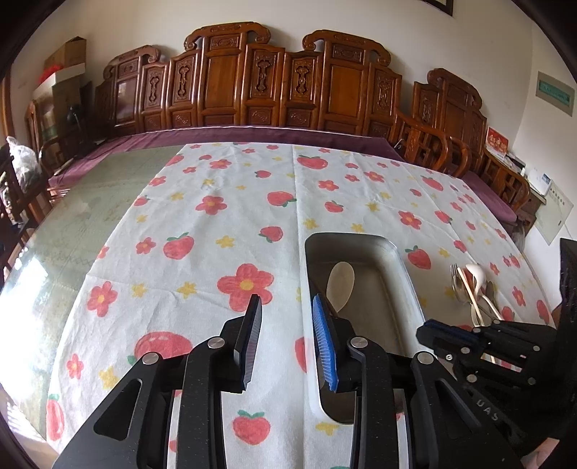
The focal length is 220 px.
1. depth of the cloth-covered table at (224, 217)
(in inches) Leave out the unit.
14.0
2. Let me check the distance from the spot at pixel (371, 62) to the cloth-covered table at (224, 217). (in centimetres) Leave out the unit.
126.9
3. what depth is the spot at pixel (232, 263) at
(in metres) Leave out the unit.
0.289
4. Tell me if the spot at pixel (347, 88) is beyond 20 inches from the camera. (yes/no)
yes
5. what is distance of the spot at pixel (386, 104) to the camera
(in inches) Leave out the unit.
40.2
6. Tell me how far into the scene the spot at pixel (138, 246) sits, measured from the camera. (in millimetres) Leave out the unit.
292
